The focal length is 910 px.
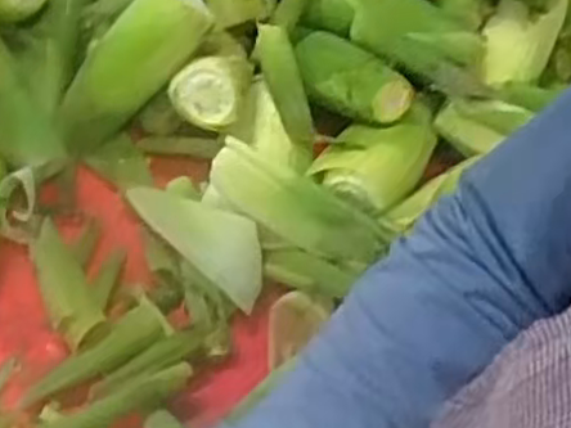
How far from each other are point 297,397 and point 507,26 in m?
0.609

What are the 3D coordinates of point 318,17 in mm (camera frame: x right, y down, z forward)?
(30, -190, 901)

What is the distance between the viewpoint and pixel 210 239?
31.64 inches

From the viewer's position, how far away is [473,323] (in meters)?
0.398

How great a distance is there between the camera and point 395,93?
2.757 ft

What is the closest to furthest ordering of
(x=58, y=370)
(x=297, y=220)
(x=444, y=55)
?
(x=58, y=370)
(x=297, y=220)
(x=444, y=55)

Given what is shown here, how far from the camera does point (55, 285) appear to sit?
28.79 inches

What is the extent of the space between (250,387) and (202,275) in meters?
0.106

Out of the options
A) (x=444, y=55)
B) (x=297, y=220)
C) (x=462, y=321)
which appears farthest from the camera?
(x=444, y=55)

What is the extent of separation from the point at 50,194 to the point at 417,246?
0.500 m

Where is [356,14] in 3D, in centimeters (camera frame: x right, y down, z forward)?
(6.6, -19.1, 89.8)

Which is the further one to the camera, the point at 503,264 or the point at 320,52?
the point at 320,52

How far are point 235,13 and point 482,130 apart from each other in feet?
0.877

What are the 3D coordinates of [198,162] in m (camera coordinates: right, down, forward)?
(-0.085, -0.050, 0.884)

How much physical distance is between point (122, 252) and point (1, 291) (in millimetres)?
117

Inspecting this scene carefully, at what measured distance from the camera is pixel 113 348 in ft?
2.367

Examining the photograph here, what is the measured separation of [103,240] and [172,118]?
0.141 metres

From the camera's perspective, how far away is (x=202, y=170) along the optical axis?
0.886 metres

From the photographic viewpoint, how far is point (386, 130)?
844mm

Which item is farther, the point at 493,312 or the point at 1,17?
the point at 1,17

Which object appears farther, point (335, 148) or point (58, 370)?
point (335, 148)

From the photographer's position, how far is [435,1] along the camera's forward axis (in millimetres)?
940

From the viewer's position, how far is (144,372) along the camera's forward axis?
27.84 inches
